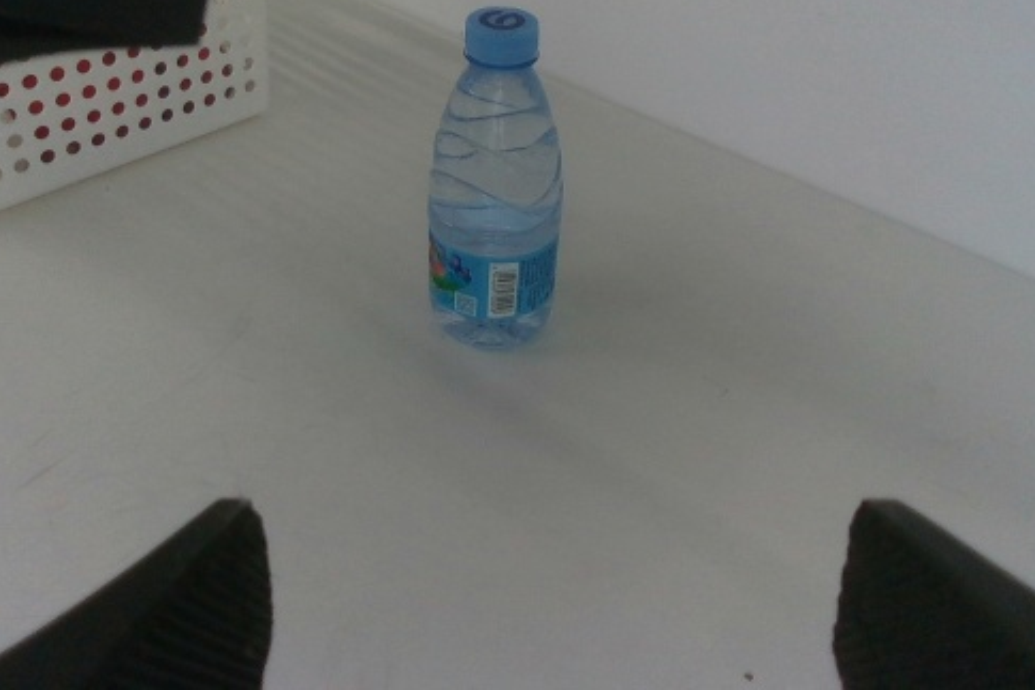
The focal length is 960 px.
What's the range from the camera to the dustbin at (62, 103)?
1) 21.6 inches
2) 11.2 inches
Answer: 1
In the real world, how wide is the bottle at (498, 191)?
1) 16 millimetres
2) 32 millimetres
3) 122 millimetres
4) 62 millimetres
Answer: 4
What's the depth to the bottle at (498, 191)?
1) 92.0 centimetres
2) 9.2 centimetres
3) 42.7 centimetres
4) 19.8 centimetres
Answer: 3
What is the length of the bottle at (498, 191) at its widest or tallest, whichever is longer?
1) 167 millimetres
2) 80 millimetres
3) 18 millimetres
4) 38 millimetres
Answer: 1
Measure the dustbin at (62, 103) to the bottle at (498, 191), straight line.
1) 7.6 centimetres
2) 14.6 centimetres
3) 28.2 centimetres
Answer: 3
